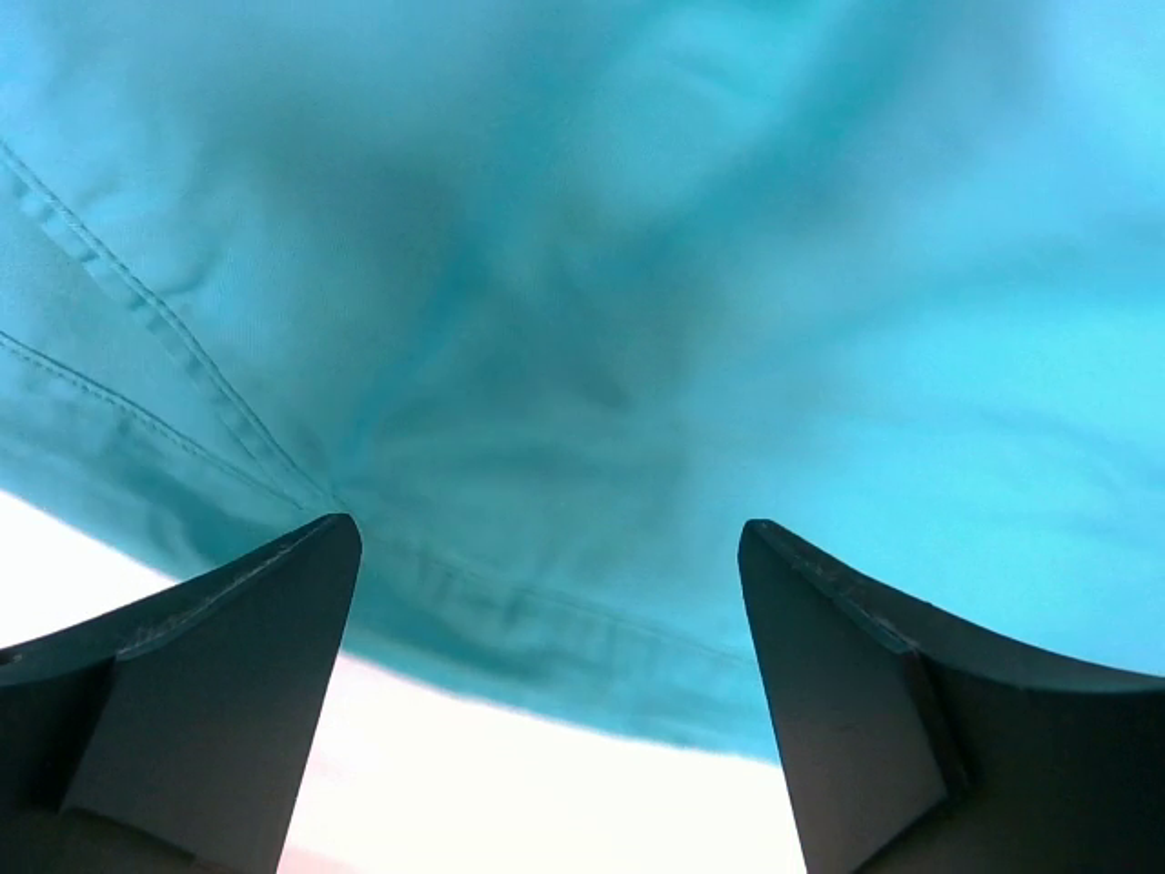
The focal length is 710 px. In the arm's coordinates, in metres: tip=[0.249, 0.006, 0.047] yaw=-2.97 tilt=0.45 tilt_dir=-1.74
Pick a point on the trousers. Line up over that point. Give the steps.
Trousers: pixel (601, 274)
Where the gripper would land: (532, 454)
Gap right in the picture ≈ 0.017 m
Gap up in the picture ≈ 0.045 m
Picture right, in the arm's axes = (cos(yaw), sin(yaw)) = (cos(-2.97), sin(-2.97)) = (-0.985, -0.171)
Picture up, in the arm's axes = (-sin(yaw), cos(yaw)) = (0.171, -0.985)
Move = gap right × picture right + gap up × picture up = 0.017 × (-0.985, -0.171) + 0.045 × (0.171, -0.985) = (-0.009, -0.047) m
New position = tip + move = (0.249, 0.006) + (-0.009, -0.047) = (0.240, -0.041) m
Distance to move = √((-0.009)² + (-0.047)²) = 0.048 m
Lined up to begin with (within 0.02 m)? 0.048 ≥ 0.02, so no
